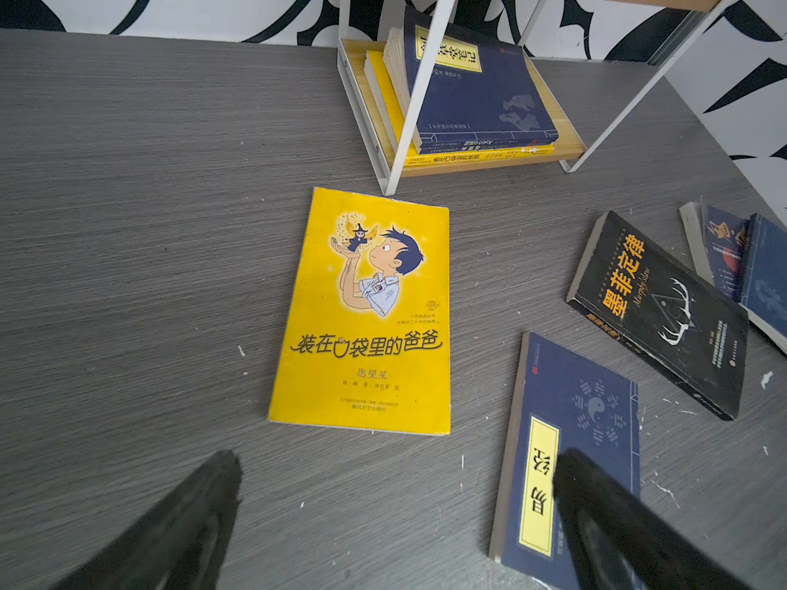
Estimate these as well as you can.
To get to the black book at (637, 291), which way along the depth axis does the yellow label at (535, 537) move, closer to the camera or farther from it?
Farther
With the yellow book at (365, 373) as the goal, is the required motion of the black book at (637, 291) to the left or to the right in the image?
Left
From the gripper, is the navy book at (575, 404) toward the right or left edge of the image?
Right
